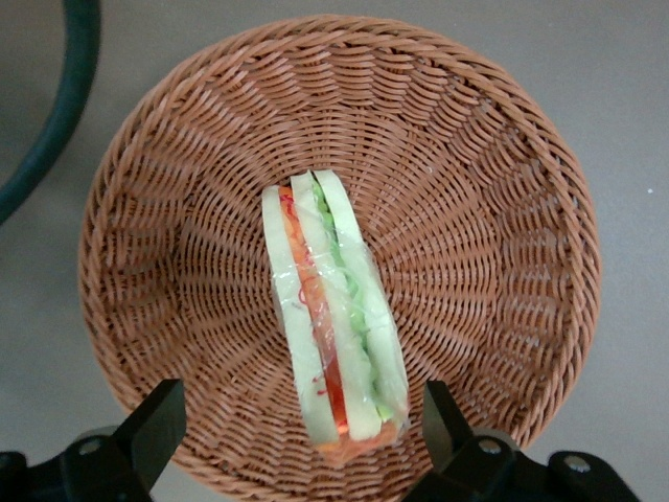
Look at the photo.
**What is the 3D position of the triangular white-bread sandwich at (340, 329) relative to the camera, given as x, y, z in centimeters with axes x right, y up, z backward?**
(0.1, -3.3, -18.1)

